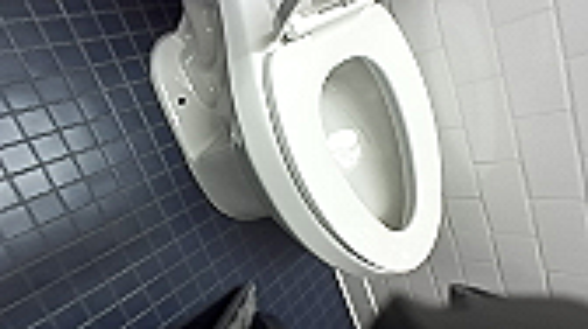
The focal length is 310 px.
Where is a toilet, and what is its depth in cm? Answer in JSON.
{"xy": [285, 78], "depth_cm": 39.7}
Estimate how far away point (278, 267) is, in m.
0.923
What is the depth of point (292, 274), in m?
0.954
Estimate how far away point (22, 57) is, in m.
0.593
